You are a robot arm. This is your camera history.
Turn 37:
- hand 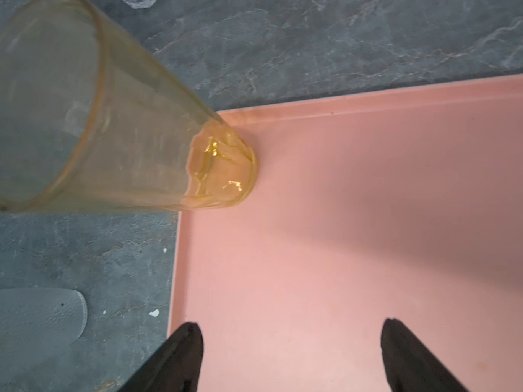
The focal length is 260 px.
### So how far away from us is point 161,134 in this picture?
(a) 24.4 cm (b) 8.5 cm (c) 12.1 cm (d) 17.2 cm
c

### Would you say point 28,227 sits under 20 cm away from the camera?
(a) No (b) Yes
a

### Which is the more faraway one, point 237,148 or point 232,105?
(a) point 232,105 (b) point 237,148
a

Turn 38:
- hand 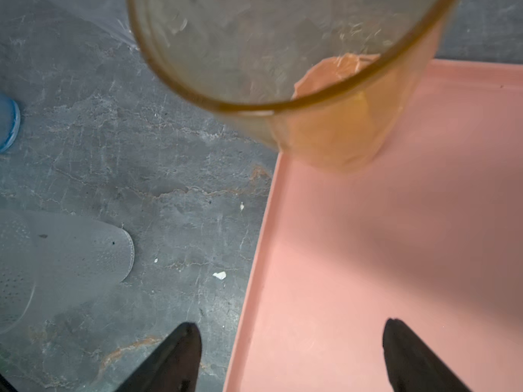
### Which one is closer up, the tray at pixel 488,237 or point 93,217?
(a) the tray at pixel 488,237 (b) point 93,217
a

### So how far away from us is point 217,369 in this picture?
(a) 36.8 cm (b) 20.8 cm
b

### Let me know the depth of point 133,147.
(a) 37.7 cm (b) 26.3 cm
b

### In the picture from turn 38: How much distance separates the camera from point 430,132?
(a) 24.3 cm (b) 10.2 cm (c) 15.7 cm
c

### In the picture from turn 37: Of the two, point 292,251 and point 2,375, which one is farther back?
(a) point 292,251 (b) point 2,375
b

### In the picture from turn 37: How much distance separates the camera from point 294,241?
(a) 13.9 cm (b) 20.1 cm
b

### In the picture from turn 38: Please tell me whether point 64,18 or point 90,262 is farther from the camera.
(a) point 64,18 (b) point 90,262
a

